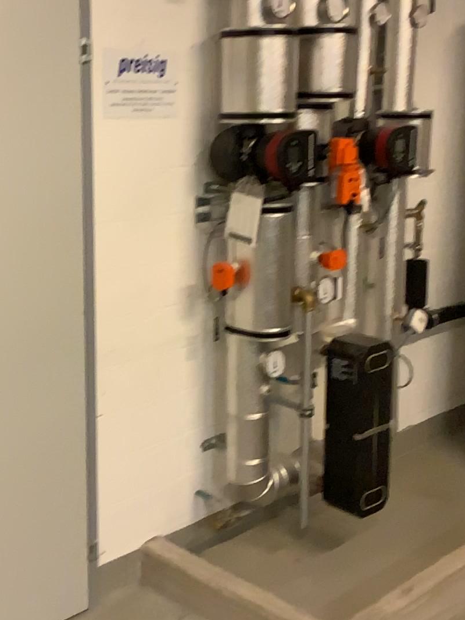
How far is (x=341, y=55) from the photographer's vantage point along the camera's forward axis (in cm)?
294

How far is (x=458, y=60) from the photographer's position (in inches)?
161

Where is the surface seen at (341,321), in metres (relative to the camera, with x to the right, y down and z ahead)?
(0.38, 0.04, 3.32)

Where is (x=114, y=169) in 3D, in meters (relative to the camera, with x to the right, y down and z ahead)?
(-0.35, -0.42, 2.71)

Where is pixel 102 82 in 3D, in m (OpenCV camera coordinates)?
(-0.38, -0.66, 2.63)

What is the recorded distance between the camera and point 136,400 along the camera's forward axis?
2.94 m

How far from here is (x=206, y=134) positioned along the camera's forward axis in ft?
9.63

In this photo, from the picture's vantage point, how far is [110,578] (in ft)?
9.86

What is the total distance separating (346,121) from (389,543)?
4.87 ft

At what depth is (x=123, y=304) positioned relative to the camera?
9.27 feet

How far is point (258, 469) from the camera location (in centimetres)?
318

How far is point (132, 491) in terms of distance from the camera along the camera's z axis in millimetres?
3017

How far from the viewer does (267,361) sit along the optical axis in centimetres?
300
